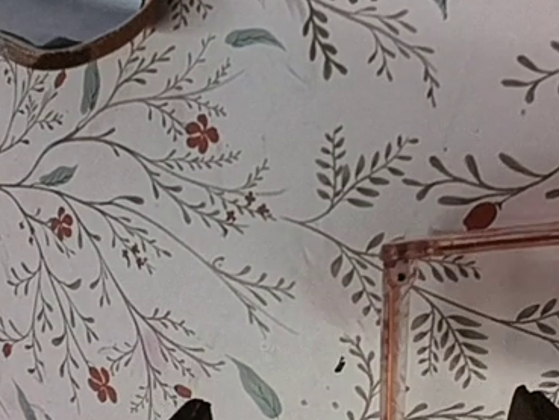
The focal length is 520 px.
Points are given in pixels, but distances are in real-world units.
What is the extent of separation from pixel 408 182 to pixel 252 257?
6.0cm

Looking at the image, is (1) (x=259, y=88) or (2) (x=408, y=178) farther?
(1) (x=259, y=88)

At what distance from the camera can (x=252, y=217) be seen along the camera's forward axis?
17.8 centimetres

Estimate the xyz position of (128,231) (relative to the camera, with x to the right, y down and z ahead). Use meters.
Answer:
(-0.062, 0.009, 0.205)

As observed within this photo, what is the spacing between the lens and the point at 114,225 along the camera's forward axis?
0.21 m

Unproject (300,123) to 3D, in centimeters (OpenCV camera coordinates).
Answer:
(0.7, -2.8, 16.8)

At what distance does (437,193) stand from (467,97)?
0.099ft

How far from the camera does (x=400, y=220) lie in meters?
0.15

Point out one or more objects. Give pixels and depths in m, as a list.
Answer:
- pale pinkish translucent sunglasses [391,360]: 0.157 m

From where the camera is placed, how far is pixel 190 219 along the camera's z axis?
0.624 feet

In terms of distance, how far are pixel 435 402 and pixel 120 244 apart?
0.14 meters

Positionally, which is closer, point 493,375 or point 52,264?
point 493,375

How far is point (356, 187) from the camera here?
16.0cm

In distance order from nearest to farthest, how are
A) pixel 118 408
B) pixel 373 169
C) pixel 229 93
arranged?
pixel 373 169, pixel 229 93, pixel 118 408

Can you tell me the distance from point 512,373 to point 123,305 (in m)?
0.15

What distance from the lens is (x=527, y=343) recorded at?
0.451 ft

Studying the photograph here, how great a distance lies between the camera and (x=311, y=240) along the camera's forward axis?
168mm

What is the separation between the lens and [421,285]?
0.15 m
